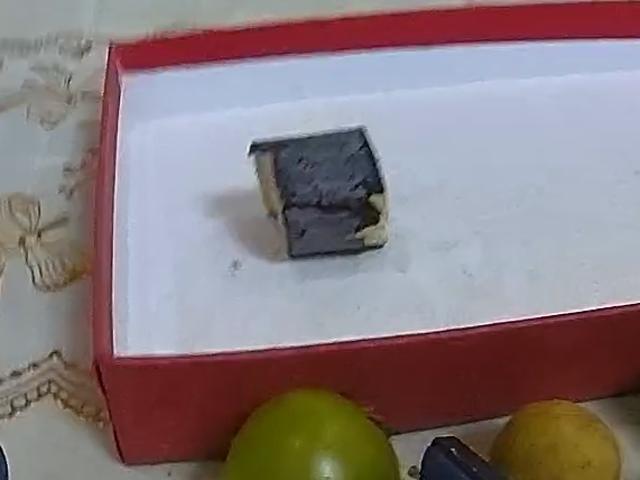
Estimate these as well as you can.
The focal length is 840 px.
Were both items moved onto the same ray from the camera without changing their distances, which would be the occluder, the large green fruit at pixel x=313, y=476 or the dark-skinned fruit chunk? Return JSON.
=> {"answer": "the large green fruit"}
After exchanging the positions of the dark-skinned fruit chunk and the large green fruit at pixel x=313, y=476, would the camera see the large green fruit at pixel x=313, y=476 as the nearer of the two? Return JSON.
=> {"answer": "no"}
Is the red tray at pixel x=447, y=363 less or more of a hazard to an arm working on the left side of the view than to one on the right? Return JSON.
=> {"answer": "less"}
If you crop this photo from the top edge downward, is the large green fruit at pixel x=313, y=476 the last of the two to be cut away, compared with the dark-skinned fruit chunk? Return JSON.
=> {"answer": "yes"}
